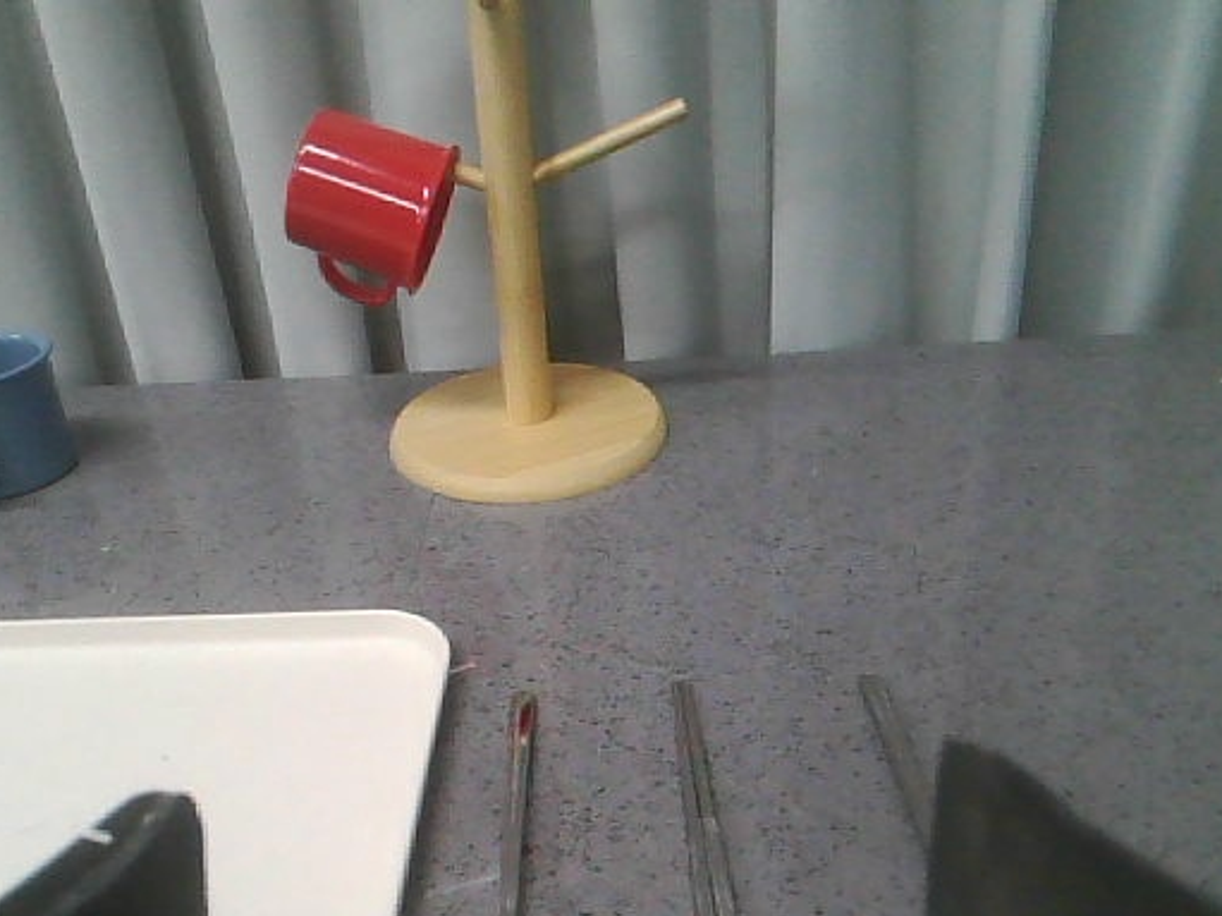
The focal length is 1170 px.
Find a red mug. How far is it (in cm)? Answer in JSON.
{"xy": [371, 190], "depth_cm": 55.0}
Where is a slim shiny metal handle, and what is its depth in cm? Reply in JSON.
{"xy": [524, 706], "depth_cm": 44.6}
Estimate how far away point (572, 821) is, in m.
0.396
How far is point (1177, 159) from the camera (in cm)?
65.2
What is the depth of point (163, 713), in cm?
45.6
